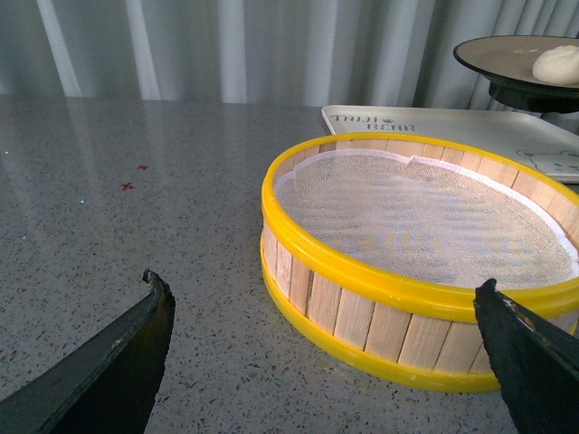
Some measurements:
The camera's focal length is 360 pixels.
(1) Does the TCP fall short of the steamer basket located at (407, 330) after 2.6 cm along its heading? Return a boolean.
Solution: True
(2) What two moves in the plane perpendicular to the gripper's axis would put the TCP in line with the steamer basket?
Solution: Move the gripper 4.9 cm right and 6.4 cm down.
